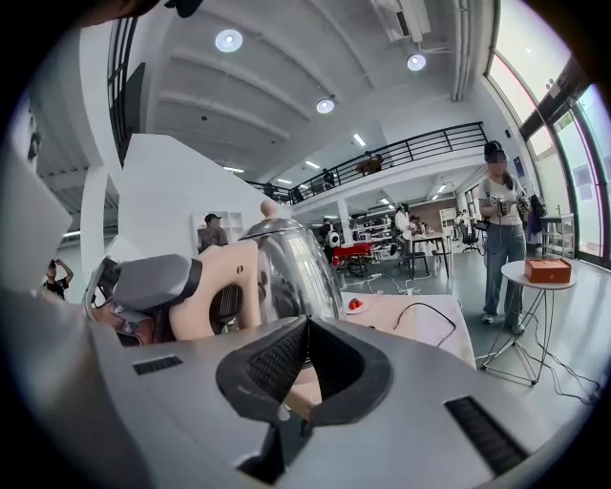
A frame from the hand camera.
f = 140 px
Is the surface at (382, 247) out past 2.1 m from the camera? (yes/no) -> Yes.
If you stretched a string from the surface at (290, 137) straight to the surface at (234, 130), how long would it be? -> Somewhere around 2.21 m.
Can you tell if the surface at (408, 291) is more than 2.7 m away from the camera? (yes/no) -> No.
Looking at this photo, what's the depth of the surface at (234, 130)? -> It's roughly 4.14 m from the lens.
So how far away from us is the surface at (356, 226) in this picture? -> It's roughly 4.45 m from the lens.
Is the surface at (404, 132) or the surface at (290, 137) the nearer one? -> Going with the surface at (404, 132).
